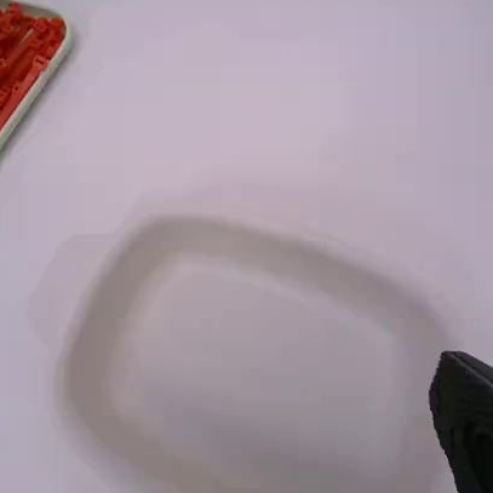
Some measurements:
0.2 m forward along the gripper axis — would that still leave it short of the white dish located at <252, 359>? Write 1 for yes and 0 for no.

0

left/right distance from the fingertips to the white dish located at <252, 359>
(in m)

right: 0.026 m

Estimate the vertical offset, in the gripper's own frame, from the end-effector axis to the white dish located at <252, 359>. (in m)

down: 0.120 m

